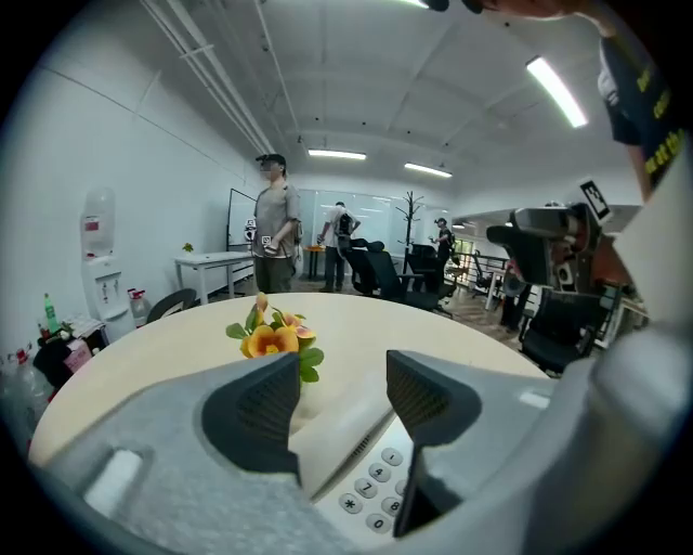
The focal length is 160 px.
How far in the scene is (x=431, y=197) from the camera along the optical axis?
4.63 metres

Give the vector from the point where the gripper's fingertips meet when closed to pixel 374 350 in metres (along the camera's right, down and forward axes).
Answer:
(0.057, 0.127, 0.255)

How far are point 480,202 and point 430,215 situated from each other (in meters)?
1.56

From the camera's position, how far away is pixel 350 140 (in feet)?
11.58

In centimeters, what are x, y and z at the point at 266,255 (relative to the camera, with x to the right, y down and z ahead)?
(-69.8, -16.9, 134.0)

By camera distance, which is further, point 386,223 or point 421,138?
point 386,223

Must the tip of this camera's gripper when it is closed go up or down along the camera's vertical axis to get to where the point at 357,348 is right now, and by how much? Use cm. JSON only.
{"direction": "down", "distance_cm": 12.3}

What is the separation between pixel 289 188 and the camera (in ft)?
4.21

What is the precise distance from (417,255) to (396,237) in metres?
3.11

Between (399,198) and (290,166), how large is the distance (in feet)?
10.97

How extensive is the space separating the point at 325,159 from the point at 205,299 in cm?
467.0

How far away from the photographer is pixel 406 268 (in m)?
2.20

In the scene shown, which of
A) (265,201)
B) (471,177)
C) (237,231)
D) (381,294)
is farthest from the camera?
(471,177)

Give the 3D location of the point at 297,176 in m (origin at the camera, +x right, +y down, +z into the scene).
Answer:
(-1.428, -2.835, 4.186)

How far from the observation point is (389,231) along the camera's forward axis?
15.542 feet

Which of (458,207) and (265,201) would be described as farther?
(458,207)

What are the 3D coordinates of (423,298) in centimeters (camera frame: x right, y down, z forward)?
(84.7, 26.5, 169.4)

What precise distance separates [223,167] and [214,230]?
1.09 m

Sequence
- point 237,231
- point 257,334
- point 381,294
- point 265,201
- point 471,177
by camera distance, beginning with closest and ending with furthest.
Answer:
point 257,334, point 265,201, point 381,294, point 237,231, point 471,177

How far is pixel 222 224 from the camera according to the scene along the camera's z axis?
7.673 ft

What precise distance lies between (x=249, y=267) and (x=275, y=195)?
291.6 centimetres

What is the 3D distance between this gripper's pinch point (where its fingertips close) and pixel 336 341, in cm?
30.6

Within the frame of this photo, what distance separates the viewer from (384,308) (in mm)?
618

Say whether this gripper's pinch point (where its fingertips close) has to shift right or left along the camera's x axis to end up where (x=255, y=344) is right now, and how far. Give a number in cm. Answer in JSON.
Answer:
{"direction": "left", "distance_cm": 9.9}

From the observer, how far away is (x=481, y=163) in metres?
3.34

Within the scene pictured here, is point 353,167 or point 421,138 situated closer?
point 421,138

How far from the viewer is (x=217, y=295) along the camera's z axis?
2.31 m
